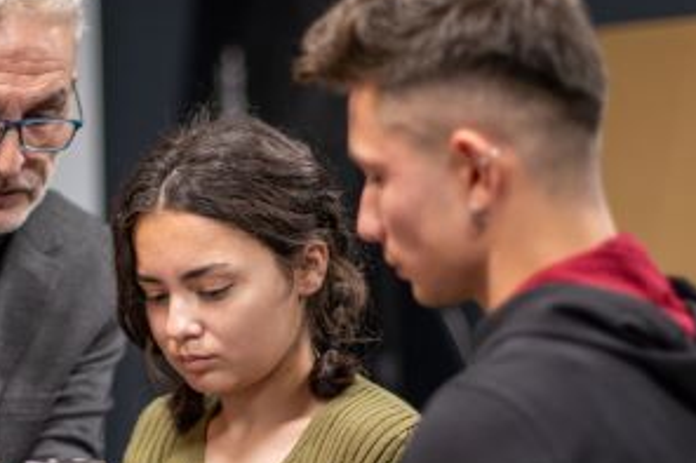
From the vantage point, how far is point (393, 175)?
42.9 inches

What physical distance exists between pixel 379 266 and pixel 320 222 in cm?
281

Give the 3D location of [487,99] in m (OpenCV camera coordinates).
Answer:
(0.10, -0.09, 1.07)

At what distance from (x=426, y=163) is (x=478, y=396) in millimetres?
183

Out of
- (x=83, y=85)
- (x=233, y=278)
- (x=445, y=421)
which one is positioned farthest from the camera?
(x=83, y=85)

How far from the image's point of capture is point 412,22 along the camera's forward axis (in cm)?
109

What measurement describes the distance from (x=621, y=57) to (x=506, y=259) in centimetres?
329

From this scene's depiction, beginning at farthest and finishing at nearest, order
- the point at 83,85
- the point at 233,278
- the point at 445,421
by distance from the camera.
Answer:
the point at 83,85 → the point at 233,278 → the point at 445,421

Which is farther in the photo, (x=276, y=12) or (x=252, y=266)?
(x=276, y=12)

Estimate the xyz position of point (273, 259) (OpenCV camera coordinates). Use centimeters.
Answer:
(-8, 3, 154)

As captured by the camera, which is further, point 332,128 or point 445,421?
point 332,128

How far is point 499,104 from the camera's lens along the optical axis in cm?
107

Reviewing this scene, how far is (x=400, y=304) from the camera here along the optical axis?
4667 mm

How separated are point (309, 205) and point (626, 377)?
623 mm

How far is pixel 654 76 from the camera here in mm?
4163

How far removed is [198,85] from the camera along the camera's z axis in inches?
169

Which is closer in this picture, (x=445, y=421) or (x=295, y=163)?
(x=445, y=421)

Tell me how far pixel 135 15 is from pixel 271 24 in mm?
391

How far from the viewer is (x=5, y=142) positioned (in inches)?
64.6

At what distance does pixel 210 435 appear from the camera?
1.62m

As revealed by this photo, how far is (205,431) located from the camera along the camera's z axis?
1.63 m

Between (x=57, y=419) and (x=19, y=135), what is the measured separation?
0.35 metres

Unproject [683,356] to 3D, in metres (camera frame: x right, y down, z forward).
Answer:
(0.23, 0.09, 1.04)
